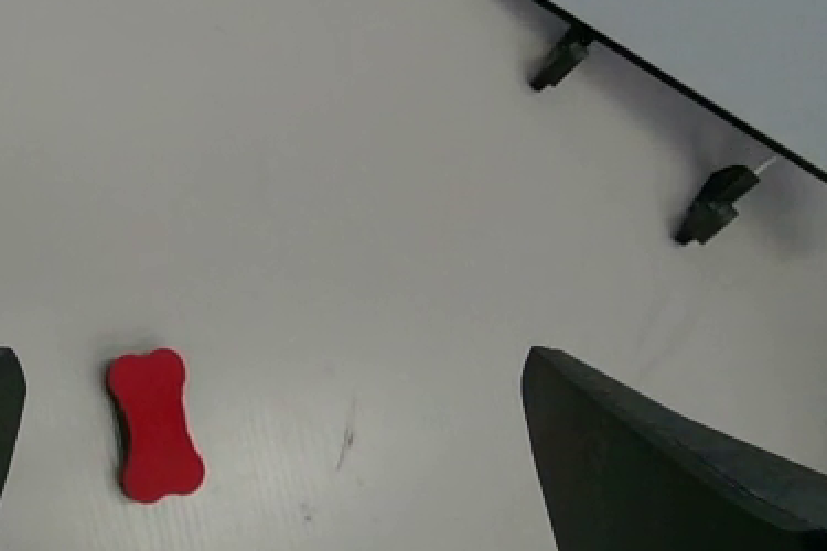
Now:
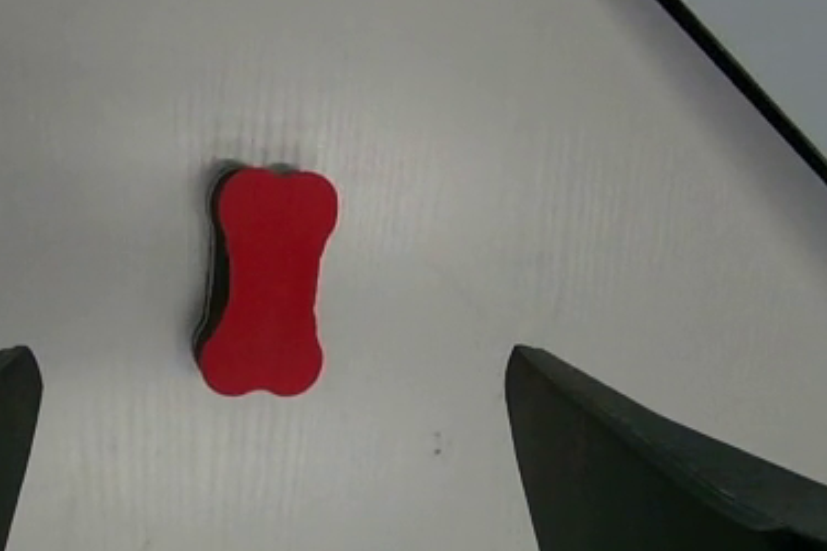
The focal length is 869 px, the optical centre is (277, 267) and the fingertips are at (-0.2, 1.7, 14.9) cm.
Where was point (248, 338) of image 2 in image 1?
[150, 461]
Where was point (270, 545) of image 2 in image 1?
out of view
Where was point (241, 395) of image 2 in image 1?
[157, 502]
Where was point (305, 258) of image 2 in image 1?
[172, 401]
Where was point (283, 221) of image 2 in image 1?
[150, 379]
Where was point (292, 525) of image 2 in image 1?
out of view
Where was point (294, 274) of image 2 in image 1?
[167, 412]
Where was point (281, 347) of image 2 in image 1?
[173, 462]
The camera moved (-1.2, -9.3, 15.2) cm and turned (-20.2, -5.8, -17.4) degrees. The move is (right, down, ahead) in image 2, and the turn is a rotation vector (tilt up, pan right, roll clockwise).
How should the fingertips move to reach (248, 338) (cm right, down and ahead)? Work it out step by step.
In image 1: (150, 461)
Lens distortion: small
Without the rotation = (150, 461) rotated by (20.2, 5.8, 17.4) degrees = (234, 122)
Disparity in y = 122 - 338 = -216 px
Pixels from centre = 122 - 267 = -145 px
Depth = (focal length * move down - pixels from centre * move ahead) / disparity = (869 * (-9.3) - (-145) * 15.2) / (-216) = (-8081.7 - (-2204)) / (-216) = -5877.7 / (-216) = 27.2 cm
Right of the camera = (x - centre x) * depth / focal length = (248 - 277) * 27.2 / 869 = -0.9 cm
Down from the camera = (y - centre y) * depth / focal length = (338 - 267) * 27.2 / 869 = 2.2 cm
Offset = (right, down, depth) - fingertips = (-0.9, 2.2, 27.2) - (-0.2, 1.7, 14.9) = (-0.7, 0.5, 12.3) cm
Between the fingers? no
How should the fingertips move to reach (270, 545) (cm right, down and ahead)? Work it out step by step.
In image 1: out of view, so can't triangulate
Estimated depth ≈ 30.8 cm
Right of the camera = (x - centre x) * depth / focal length = (270 - 277) * 30.8 / 869 = -0.2 cm
Down from the camera = (y - centre y) * depth / focal length = (545 - 267) * 30.8 / 869 = 9.9 cm
Offset = (right, down, depth) - fingertips = (-0.2, 9.9, 30.8) - (-0.2, 1.7, 14.9) = (0.0, 8.2, 15.9) cm
Between the fingers? no
